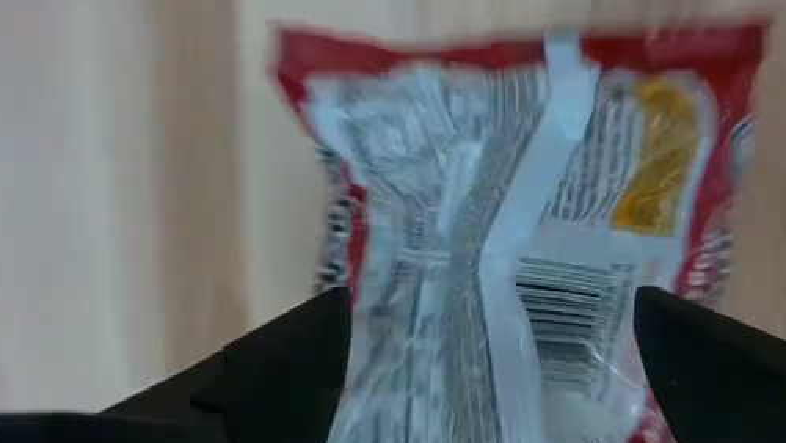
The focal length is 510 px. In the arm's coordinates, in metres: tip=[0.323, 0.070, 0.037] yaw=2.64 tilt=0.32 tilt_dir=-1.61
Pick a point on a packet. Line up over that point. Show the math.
Packet: at (529, 157)
Where the gripper would land: (495, 301)
Offset right in the picture: about 0.008 m
Offset up in the picture: about 0.033 m
Picture right, in the arm's axes = (cos(yaw), sin(yaw)) = (cos(2.64), sin(2.64)) = (-0.877, 0.481)
Picture up, in the arm's axes = (-sin(yaw), cos(yaw)) = (-0.481, -0.877)
Move = offset right * picture right + offset up * picture up = 0.008 * (-0.877, 0.481) + 0.033 * (-0.481, -0.877) = (-0.023, -0.025) m
Target = tip + move = (0.323, 0.070) + (-0.023, -0.025) = (0.300, 0.045) m
Distance to move = sqrt((-0.023)^2 + (-0.025)^2) = 0.034 m
Lined up before the move (within 0.02 m)? 0.034 >= 0.02, so no
